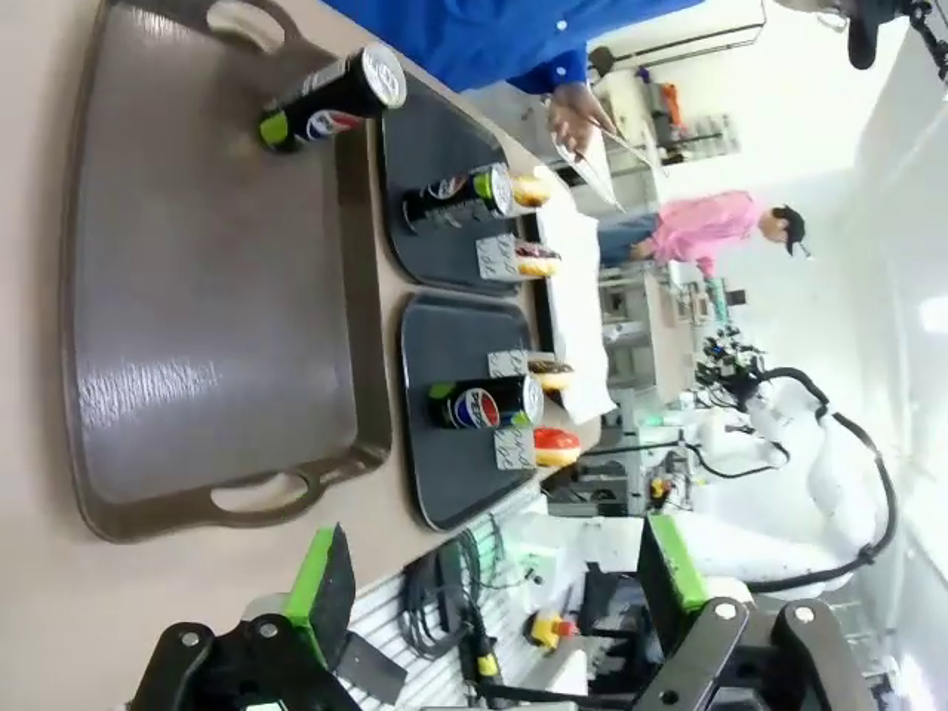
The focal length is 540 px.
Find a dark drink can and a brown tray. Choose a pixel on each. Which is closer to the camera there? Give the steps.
Dark drink can: at (485, 403), depth ≈ 54.2 cm
Brown tray: at (225, 356), depth ≈ 34.6 cm
Compare the depths: 34.6 < 54.2
Answer: brown tray
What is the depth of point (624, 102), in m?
3.03
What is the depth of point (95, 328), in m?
0.26
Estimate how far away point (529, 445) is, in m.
0.68
